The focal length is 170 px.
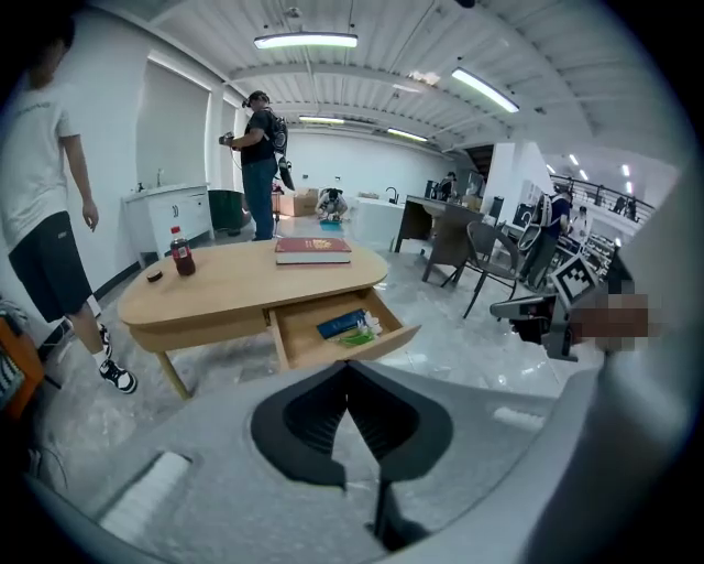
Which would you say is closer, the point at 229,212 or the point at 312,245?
the point at 312,245

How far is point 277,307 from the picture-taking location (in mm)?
501

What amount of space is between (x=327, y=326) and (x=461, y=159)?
22.862 ft

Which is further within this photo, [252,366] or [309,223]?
[309,223]

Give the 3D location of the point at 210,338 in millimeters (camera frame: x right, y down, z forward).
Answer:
(-392, 167, 374)

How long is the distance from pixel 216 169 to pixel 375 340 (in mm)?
3800

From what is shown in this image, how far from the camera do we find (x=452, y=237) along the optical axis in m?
1.335

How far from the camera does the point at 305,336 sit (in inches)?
17.45

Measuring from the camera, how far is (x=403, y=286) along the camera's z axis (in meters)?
1.441

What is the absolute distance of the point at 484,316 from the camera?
115.4 centimetres

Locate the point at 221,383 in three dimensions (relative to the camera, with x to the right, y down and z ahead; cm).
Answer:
(-54.5, 44.5, 53.4)

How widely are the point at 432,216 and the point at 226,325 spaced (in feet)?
6.196

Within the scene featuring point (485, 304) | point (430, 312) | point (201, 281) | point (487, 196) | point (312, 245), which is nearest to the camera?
point (201, 281)

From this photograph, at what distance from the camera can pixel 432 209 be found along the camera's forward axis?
56.42 inches

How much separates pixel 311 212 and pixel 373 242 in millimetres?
2290

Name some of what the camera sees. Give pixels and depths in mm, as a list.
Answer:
- open drawer [380,344]: 382 mm

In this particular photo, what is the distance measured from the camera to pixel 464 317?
3.648 ft

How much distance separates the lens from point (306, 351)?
1.333 feet
